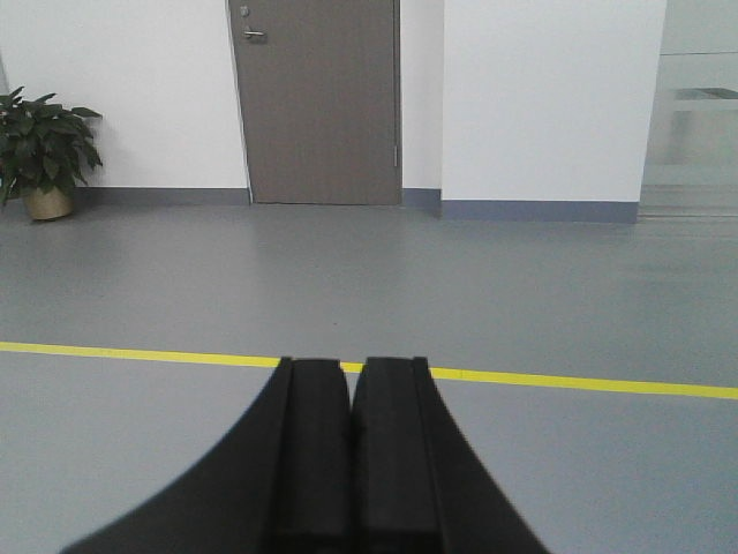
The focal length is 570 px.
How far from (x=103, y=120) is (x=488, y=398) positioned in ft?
9.44

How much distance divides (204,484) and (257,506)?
0.037 ft

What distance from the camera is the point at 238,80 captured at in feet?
10.55

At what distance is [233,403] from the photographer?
1629 millimetres

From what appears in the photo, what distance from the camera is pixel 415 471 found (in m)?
0.10

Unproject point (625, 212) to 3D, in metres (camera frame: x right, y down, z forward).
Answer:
(1.356, -0.189, 2.881)

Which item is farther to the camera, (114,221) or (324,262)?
(114,221)

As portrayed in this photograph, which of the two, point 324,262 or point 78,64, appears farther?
point 78,64

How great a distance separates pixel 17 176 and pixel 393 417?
3600 millimetres

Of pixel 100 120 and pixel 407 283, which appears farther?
pixel 100 120

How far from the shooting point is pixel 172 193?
3539 mm

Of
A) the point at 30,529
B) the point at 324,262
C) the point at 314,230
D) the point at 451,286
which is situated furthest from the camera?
the point at 314,230

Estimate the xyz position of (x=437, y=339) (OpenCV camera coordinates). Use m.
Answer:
(0.275, 0.298, 1.904)

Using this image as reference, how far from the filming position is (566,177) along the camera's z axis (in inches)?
112.83

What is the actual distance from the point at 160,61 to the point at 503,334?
2.48m

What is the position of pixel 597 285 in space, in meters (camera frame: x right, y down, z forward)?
(0.941, 0.136, 2.226)

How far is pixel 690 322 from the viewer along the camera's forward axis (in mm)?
1935

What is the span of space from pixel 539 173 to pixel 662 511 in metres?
1.94

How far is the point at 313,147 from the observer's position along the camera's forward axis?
3286 mm

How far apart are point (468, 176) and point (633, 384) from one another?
1.54 meters

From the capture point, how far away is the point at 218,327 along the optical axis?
2059mm

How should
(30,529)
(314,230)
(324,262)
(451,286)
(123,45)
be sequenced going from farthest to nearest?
(123,45) → (314,230) → (324,262) → (451,286) → (30,529)

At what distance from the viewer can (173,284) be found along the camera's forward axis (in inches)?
95.97
